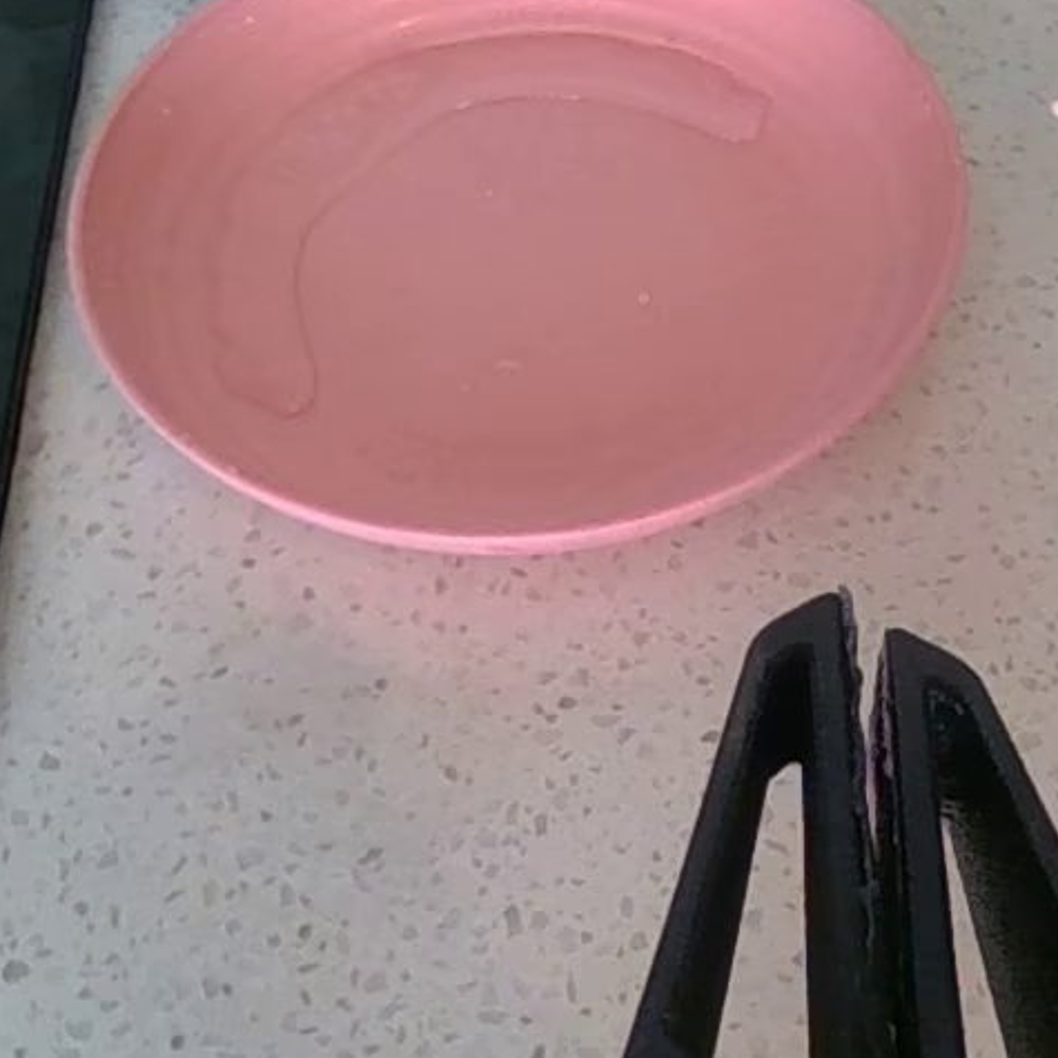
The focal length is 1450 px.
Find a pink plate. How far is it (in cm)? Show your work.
Pixel: (517, 219)
Edges: (72, 224), (965, 224)
Span in pixels = 965 - 72 = 893 px
True span ≈ 20.5 cm
Distance = focal length · true span / span in pixels = 1450 · 20.5 / 893 = 33.3 cm
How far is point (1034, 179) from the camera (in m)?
0.373
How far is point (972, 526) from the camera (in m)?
0.322
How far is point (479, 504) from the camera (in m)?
0.308
